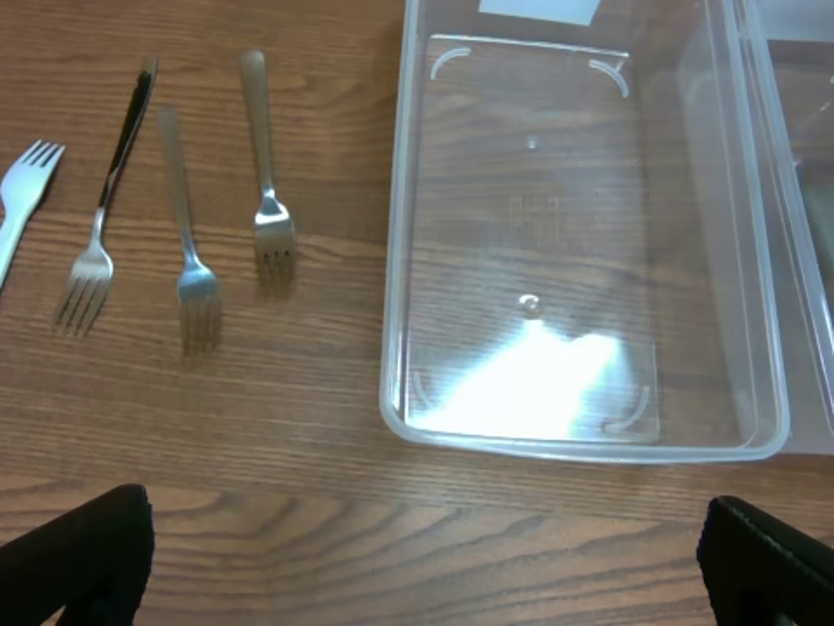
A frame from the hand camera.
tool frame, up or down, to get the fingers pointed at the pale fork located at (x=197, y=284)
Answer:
It's down in the gripper's frame.
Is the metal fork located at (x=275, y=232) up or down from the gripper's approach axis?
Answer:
Move down.
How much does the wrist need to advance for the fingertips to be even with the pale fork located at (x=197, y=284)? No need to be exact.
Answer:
25 cm from the fingertips.
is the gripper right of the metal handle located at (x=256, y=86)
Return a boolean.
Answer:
True
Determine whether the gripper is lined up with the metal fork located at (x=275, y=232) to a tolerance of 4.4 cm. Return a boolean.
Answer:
False
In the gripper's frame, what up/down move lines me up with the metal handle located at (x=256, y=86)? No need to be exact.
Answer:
It's 4 cm up.
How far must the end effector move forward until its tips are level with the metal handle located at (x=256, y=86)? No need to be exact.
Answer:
35 cm.
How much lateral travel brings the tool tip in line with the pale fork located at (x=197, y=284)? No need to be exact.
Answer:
Approximately 14 cm left.
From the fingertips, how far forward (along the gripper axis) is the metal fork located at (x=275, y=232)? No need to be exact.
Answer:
I'd say 27 cm.
